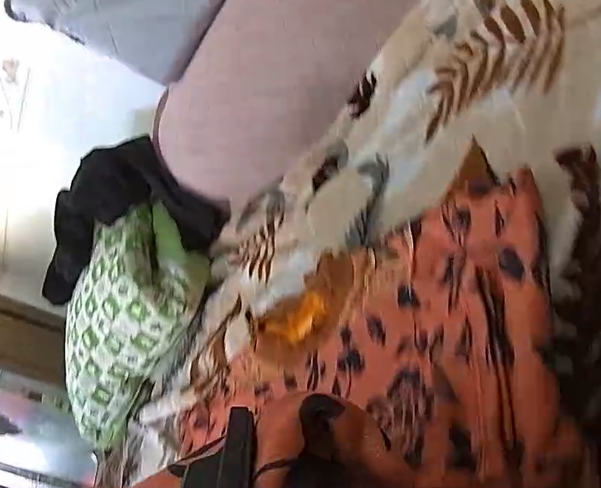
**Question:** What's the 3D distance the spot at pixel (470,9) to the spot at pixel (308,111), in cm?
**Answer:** around 23.7 centimetres

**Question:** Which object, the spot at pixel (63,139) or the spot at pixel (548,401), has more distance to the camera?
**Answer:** the spot at pixel (63,139)

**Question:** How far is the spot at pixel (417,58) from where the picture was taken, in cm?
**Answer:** around 42.5 centimetres

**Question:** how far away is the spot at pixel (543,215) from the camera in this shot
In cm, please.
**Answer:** around 24.7 centimetres

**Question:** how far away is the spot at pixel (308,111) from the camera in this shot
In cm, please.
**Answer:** around 54.3 centimetres

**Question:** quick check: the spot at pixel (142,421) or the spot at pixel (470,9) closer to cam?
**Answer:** the spot at pixel (470,9)

